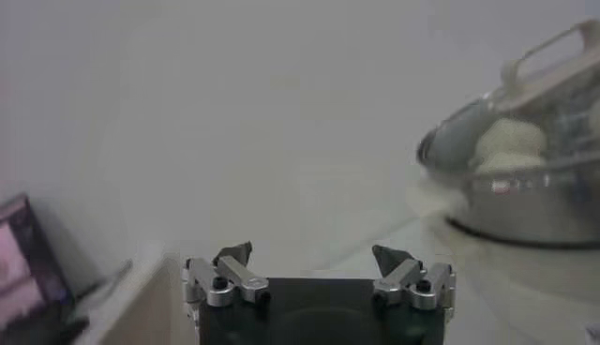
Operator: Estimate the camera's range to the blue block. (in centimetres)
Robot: Not visible.
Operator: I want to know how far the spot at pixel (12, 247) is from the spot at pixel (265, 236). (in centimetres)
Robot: 50.8
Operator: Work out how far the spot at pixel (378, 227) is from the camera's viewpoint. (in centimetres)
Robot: 66.2
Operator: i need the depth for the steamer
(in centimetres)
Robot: 23.7
